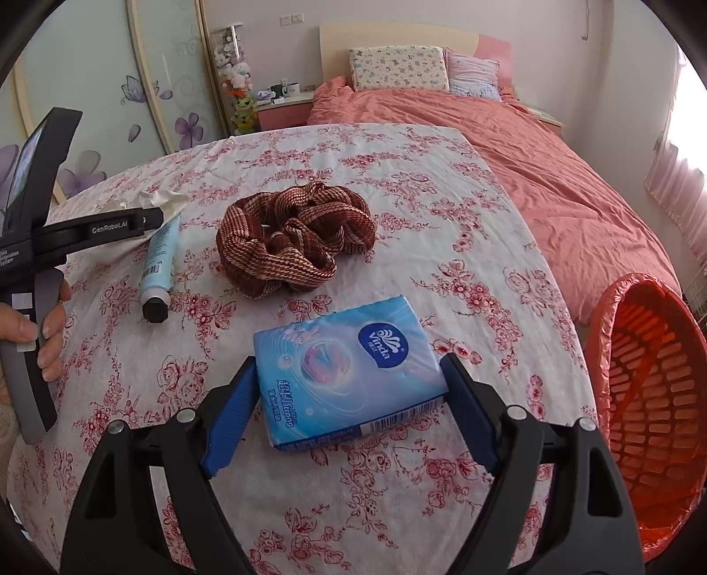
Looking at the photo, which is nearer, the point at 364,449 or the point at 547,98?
the point at 364,449

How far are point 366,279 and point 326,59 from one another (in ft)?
6.84

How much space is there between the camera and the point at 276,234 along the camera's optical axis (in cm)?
13.7

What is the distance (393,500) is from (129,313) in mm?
199

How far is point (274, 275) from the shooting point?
0.418 feet

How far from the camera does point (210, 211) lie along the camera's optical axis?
0.21 metres

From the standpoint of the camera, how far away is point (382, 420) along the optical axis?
0.09 metres

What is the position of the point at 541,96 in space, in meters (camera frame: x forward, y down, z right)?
(1.554, -1.746, 1.720)

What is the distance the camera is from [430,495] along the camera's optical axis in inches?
3.35

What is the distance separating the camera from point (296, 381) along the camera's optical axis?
0.324 ft

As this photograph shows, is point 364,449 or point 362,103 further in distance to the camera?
point 362,103

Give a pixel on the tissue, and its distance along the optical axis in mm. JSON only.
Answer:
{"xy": [161, 199], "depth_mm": 196}

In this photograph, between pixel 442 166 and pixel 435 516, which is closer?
pixel 435 516

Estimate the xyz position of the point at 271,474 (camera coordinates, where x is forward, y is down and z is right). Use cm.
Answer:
(9.3, 7.9, -3.4)

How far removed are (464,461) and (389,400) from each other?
48 millimetres

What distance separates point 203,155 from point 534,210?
2.526ft

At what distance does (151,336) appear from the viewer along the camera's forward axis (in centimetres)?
13.6

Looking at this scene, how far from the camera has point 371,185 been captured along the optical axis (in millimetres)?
218
